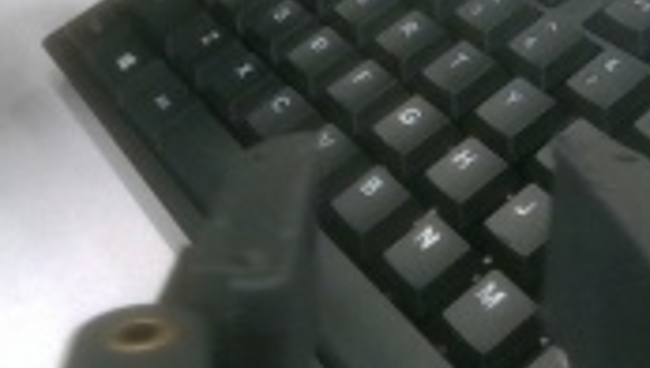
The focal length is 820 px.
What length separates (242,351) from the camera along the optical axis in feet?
0.242

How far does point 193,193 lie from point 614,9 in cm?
10.9

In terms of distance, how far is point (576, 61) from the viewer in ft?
0.613

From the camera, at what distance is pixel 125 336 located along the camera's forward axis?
7.1cm

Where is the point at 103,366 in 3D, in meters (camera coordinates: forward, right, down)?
(0.067, -0.018, 0.015)

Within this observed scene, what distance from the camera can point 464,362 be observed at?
0.153m

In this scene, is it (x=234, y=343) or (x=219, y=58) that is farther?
(x=219, y=58)

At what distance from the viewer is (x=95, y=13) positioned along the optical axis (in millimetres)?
253

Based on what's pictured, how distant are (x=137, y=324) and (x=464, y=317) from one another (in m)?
0.093

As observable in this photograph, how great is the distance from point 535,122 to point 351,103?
0.044 m

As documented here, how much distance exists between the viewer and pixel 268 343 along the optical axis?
0.242 ft

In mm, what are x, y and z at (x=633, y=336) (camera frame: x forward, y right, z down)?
(76, 29, 14)

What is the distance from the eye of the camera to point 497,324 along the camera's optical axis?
5.95 inches

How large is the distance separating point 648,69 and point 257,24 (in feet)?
0.339

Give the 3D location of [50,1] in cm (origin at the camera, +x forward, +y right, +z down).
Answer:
(29.5, -9.8, -6.6)

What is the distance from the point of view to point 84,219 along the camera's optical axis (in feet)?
0.737

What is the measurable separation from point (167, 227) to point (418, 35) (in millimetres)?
81

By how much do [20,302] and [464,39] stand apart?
0.430ft

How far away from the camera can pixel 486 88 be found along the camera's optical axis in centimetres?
18.9
